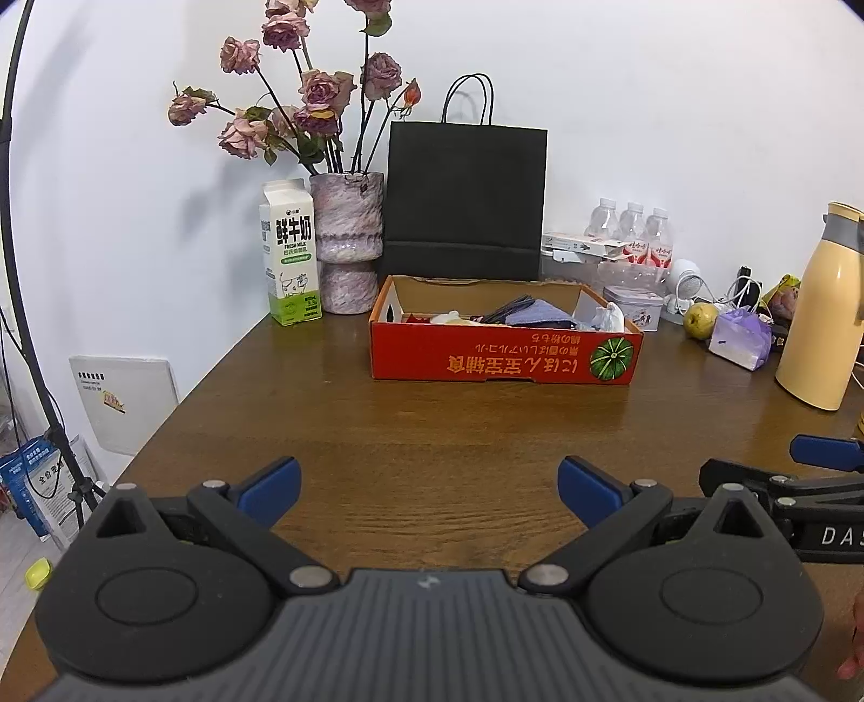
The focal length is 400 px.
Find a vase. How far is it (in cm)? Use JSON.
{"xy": [348, 246], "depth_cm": 61.3}
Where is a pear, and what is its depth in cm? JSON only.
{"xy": [701, 319], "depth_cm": 59.8}
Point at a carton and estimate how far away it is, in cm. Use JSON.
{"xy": [288, 253], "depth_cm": 58.2}
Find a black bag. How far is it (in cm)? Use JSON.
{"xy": [466, 196], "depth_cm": 59.5}
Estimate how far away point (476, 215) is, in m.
0.61
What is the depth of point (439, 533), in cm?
26.4
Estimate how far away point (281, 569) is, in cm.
6.0
